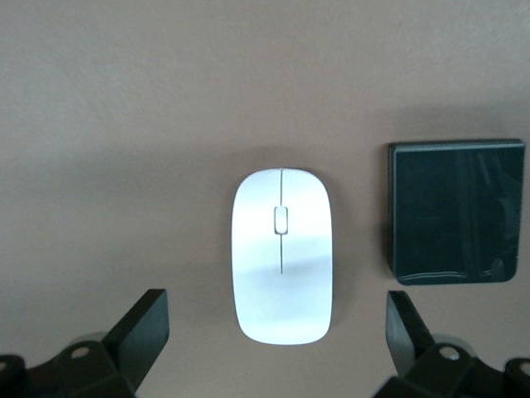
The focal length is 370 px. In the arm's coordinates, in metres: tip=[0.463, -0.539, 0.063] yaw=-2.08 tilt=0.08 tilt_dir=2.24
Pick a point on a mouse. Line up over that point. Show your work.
Mouse: at (281, 256)
Spot straight below the gripper: (284, 270)
Gap right in the picture ≈ -0.002 m
Gap up in the picture ≈ 0.008 m
Picture right, in the arm's axes = (cos(yaw), sin(yaw)) = (cos(-2.08), sin(-2.08)) = (-0.487, -0.873)
Picture up, in the arm's axes = (-sin(yaw), cos(yaw)) = (0.873, -0.487)
Move = gap right × picture right + gap up × picture up = -0.002 × (-0.487, -0.873) + 0.008 × (0.873, -0.487) = (0.008, -0.002) m
New position = tip + move = (0.463, -0.539) + (0.008, -0.002) = (0.471, -0.541) m
Length of the move = √(0.008² + (-0.002)²) = 0.008 m
Already lined up (within 0.02 m)? 0.008 < 0.02, so yes
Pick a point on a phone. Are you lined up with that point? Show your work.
Phone: at (455, 222)
Spot straight below the gripper: (284, 270)
Gap right in the picture ≈ 0.097 m
Gap up in the picture ≈ 0.023 m
Picture right, in the arm's axes = (cos(yaw), sin(yaw)) = (cos(-2.08), sin(-2.08)) = (-0.487, -0.873)
Picture up, in the arm's axes = (-sin(yaw), cos(yaw)) = (0.873, -0.487)
Move = gap right × picture right + gap up × picture up = 0.097 × (-0.487, -0.873) + 0.023 × (0.873, -0.487) = (-0.027, -0.096) m
New position = tip + move = (0.463, -0.539) + (-0.027, -0.096) = (0.436, -0.635) m
Length of the move = √((-0.027)² + (-0.096)²) = 0.100 m
Lined up (within 0.02 m)? 0.100 ≥ 0.02, so no
